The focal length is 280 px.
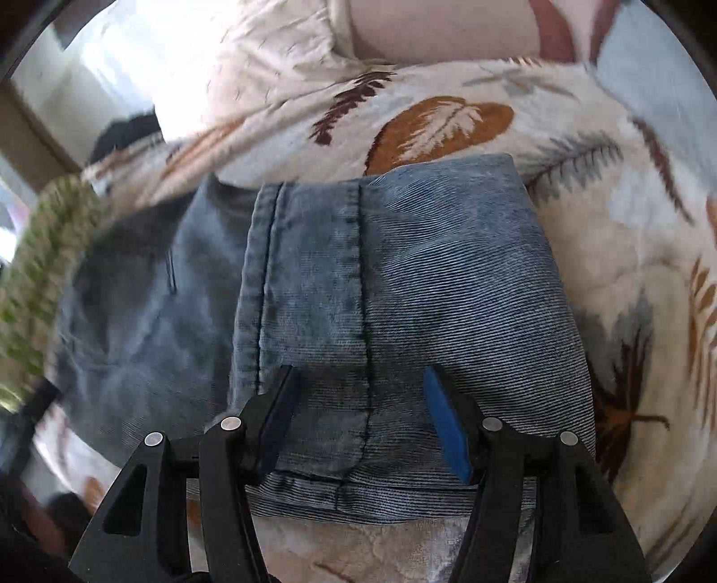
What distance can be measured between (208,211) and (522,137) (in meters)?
0.255

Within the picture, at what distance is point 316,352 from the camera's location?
0.375 ft

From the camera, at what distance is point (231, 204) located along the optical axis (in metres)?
0.172

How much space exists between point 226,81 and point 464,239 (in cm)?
41.7

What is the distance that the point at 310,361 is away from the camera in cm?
11.3

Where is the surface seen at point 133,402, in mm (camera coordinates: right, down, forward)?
(-136, 62, 117)

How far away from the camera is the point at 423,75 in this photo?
0.267m

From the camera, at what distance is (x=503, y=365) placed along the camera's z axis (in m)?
0.095

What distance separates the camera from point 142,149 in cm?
38.9

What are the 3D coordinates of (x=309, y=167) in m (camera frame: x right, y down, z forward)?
(-0.041, -0.115, 0.216)

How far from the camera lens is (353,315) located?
11.8 centimetres

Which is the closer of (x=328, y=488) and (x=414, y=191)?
(x=328, y=488)

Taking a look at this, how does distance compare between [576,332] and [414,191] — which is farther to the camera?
[414,191]

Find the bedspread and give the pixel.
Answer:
(628,250)

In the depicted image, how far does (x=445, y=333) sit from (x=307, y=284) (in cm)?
6.6

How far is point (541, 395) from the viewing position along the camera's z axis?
0.085 metres

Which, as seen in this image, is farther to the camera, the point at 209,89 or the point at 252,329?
the point at 209,89

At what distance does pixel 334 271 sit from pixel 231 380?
0.073 metres
